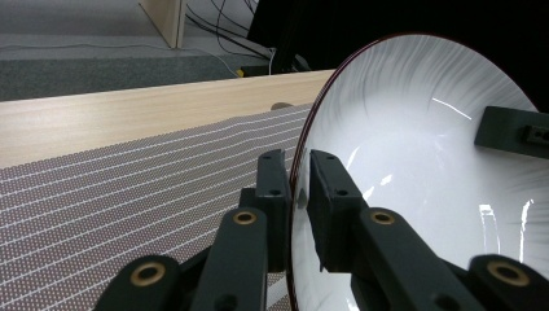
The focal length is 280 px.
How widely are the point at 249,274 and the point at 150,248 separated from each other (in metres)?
0.182

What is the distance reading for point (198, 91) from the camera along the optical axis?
351mm

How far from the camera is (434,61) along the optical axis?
0.160m

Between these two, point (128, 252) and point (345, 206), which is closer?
point (345, 206)

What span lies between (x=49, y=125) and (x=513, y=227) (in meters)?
0.365

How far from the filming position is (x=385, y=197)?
6.48 inches

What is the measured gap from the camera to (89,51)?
136.6 cm

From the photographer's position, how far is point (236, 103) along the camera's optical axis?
359 millimetres

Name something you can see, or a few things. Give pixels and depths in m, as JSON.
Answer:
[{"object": "plate", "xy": [414, 149], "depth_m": 0.176}]

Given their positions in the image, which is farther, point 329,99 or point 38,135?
point 38,135

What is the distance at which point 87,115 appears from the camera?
26.9cm

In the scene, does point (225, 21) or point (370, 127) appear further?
point (225, 21)

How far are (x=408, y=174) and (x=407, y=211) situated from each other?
0.075 feet

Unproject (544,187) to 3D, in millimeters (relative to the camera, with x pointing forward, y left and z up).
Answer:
(171, -165, -19)

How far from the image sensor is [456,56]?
0.530ft

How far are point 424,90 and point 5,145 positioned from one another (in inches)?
12.24

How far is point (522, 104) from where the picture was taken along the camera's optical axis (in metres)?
0.169

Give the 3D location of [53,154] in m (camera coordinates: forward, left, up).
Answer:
(0.231, 0.183, 0.001)
